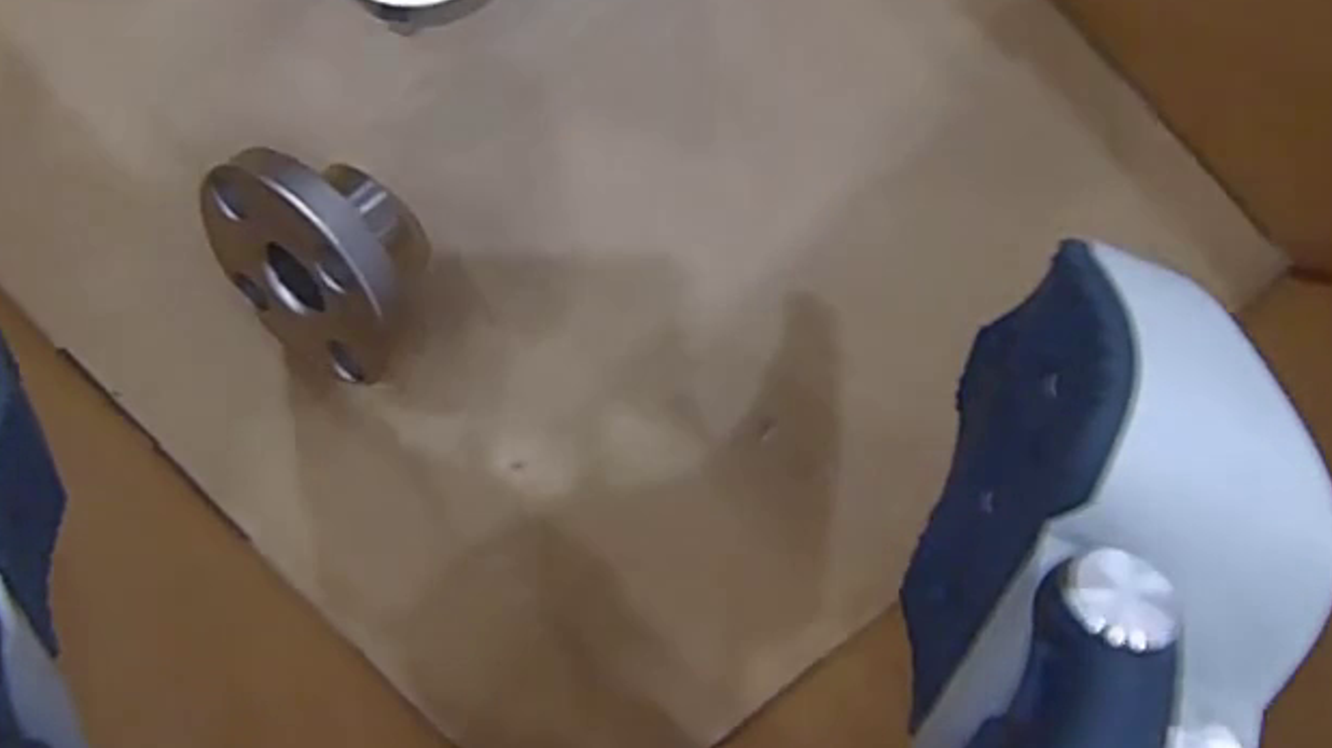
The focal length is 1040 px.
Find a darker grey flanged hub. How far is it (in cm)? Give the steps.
Position in the image: (313, 248)
Endpoints: (240, 156), (402, 341)
Apparent size = √((402 - 240)² + (341 - 156)²) = 246 px
Actual size ≈ 4.8 cm
Distance = focal length × actual size / apparent size = 1040 × 4.8 / 246 = 20.3 cm
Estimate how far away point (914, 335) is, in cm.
22.7
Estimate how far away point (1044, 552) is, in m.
0.07
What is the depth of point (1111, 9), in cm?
20.0
